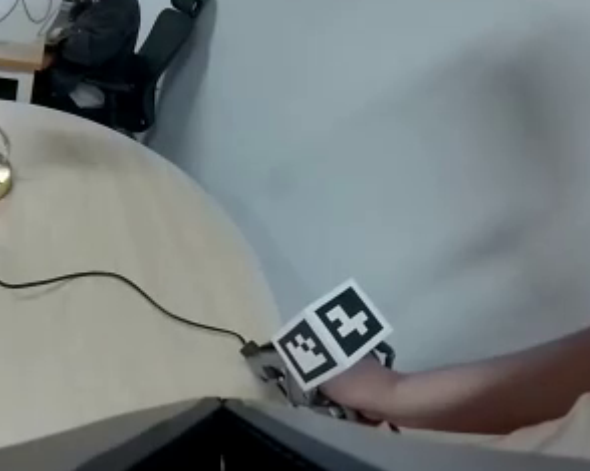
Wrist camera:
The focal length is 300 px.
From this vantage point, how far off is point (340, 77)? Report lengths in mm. approx. 855 millimetres
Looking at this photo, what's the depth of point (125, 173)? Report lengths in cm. approx. 55.3 centimetres
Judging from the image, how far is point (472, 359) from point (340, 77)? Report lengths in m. approx. 0.784 metres
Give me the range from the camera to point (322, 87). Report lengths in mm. approx. 895 millimetres
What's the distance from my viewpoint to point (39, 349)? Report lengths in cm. approx. 23.8 centimetres
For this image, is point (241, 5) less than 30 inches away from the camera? no
